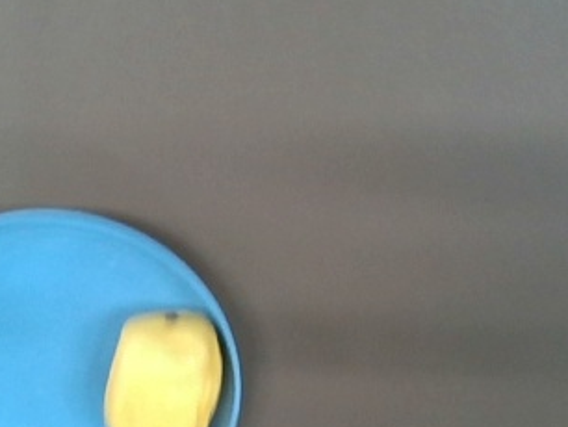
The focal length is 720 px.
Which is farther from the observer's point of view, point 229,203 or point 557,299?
point 557,299

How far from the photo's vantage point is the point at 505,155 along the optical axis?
1.268ft

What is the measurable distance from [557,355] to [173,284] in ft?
0.73

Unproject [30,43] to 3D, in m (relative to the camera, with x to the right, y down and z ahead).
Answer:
(-0.123, -0.082, 0.352)

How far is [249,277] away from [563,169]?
0.566ft

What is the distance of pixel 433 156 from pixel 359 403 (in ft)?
0.48

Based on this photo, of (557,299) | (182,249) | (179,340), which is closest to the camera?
(179,340)

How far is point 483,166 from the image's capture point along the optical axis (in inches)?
15.22

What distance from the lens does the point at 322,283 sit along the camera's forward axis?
0.39 m

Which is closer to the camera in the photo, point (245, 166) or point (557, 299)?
point (245, 166)

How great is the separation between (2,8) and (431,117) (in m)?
0.22

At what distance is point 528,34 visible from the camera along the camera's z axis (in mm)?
373

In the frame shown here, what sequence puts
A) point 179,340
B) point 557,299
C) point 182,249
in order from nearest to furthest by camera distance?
1. point 179,340
2. point 182,249
3. point 557,299

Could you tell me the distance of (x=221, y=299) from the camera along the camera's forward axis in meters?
0.39

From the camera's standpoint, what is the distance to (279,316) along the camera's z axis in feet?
1.30

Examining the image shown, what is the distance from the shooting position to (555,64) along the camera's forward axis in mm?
378

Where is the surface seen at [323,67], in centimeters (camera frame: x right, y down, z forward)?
(1.9, -7.0, 36.7)

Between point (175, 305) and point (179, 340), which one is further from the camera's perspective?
point (175, 305)

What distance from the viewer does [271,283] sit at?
1.285 feet

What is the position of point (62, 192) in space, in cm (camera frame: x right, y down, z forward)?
(-11.5, -1.1, 37.0)

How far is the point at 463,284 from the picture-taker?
1.317 ft

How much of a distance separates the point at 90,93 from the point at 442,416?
0.27m

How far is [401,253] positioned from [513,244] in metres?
0.06
